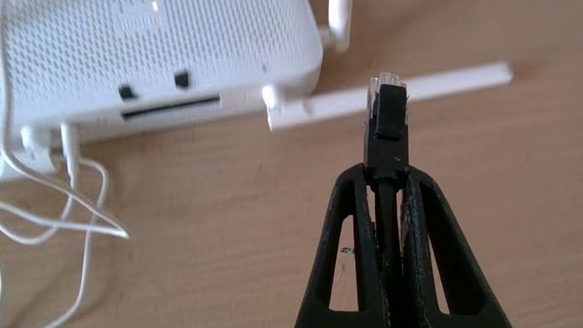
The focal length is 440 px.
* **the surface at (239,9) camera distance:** 27.6 cm
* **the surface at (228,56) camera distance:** 26.2 cm
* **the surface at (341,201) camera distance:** 10.9 cm
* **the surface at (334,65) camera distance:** 30.6 cm
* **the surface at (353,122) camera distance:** 28.8 cm
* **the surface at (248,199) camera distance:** 26.9 cm
